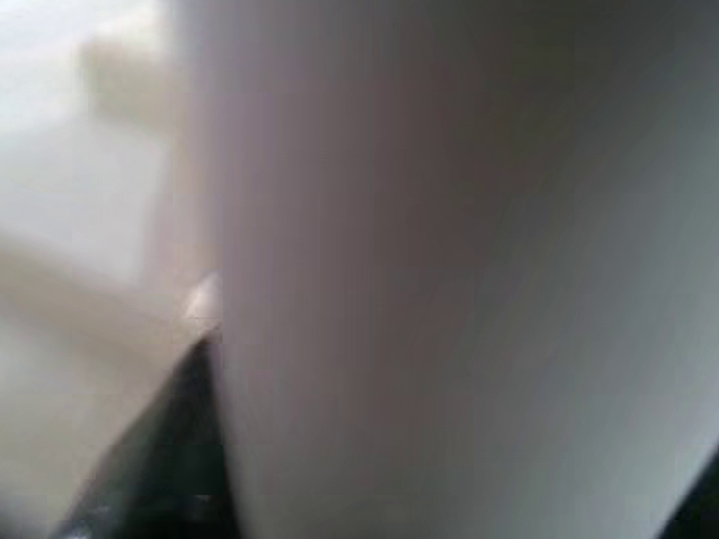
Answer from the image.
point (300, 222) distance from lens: 5.3cm.
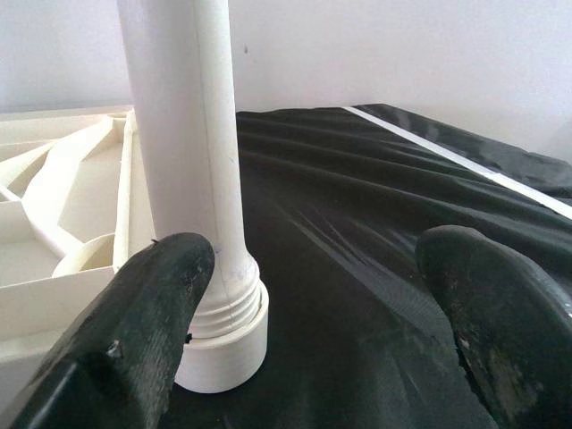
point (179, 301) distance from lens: 7.6cm.
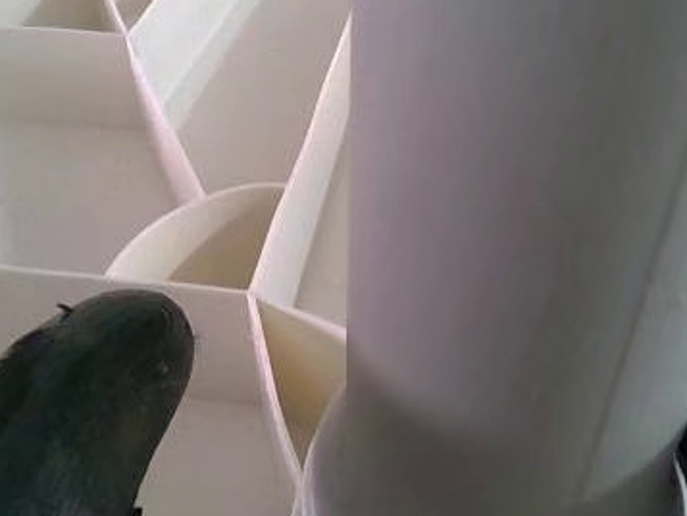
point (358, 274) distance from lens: 6.7cm.
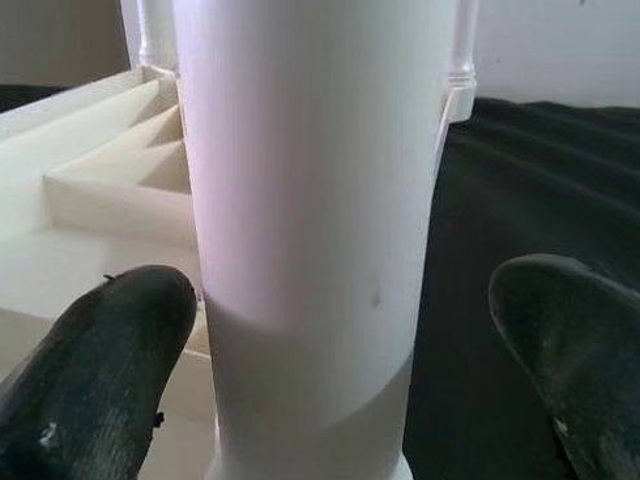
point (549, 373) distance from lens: 8.3cm.
